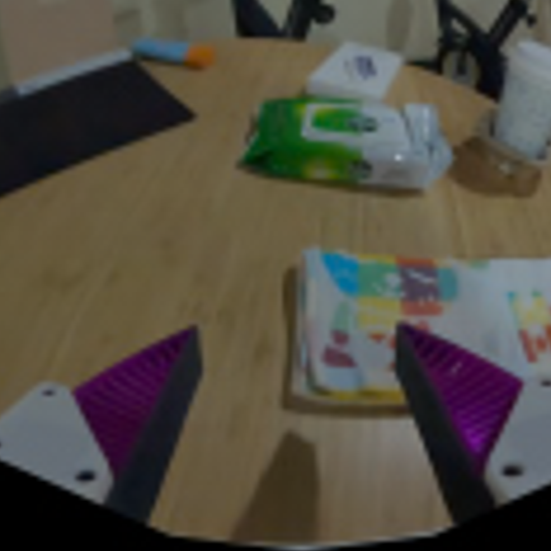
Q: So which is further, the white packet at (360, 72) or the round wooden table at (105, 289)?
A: The white packet
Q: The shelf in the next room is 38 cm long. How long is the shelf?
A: The shelf is 38 cm long.
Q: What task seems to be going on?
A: Reaching for the folded colorful cloth-like item
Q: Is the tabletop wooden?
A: Yes, it is.
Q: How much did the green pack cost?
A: The photo doesn't show what the green pack cost, so I can't tell.
